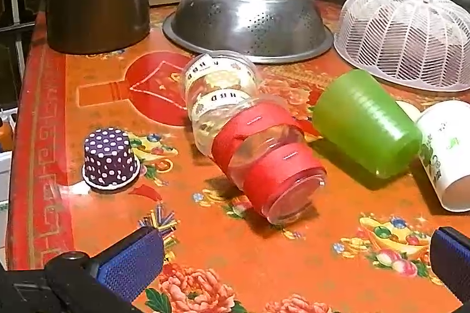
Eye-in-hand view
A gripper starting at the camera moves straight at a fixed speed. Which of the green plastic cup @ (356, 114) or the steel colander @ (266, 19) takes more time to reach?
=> The steel colander
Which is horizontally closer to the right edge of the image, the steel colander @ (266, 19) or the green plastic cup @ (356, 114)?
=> The green plastic cup
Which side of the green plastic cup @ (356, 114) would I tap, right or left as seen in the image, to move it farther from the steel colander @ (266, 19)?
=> Left
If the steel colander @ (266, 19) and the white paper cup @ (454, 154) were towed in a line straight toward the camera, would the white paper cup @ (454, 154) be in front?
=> Yes
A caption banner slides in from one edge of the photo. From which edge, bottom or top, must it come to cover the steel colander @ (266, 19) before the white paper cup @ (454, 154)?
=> Top
